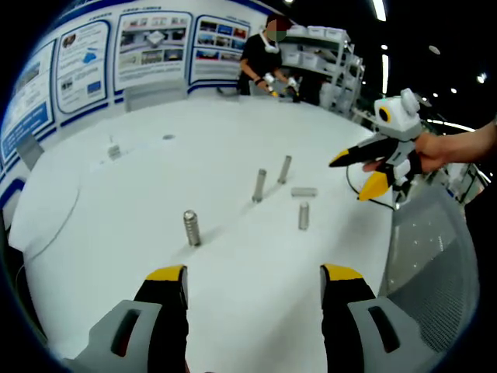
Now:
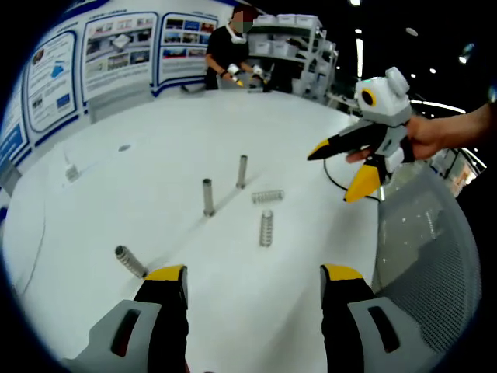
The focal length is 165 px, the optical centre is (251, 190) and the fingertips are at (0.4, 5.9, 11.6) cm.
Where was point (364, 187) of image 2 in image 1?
[373, 190]
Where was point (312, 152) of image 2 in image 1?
[334, 160]
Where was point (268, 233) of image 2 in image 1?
[305, 220]
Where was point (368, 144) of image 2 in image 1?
[382, 156]
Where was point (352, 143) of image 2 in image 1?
[368, 154]
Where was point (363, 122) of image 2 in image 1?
[380, 136]
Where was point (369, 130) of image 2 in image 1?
[383, 144]
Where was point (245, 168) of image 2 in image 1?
[288, 167]
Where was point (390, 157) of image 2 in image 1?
[398, 166]
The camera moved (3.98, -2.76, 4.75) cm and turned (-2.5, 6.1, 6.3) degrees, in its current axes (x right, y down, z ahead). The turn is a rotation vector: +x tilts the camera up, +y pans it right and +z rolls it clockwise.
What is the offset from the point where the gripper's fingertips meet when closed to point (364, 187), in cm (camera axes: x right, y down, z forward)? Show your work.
Same point in image 1: (373, 190)
Lens distortion: too large to triangulate
Depth by eye ≈ 14.6 cm
Right of the camera ≈ 12.0 cm
Down from the camera ≈ -0.3 cm
From the fingertips = (right, down, depth) - fingertips = (12.0, -0.3, 14.6) - (0.4, 5.9, 11.6) = (11.6, -6.2, 3.0) cm
Would the fingertips close on that exact spot? no
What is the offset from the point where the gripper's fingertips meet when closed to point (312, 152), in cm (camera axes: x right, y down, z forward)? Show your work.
Same point in image 1: (334, 160)
Lens distortion: small
With the camera's turn undone = (334, 160) rotated by (2.5, -6.1, -6.3) degrees = (310, 146)
Parallax in y = 146 - 152 = -6 px, too small to triangulate
Depth by eye ≈ 25.4 cm
Right of the camera ≈ 10.1 cm
Down from the camera ≈ -6.2 cm
From the fingertips = (right, down, depth) - fingertips = (10.1, -6.2, 25.4) - (0.4, 5.9, 11.6) = (9.7, -12.1, 13.8) cm
Would the fingertips close on that exact spot? no
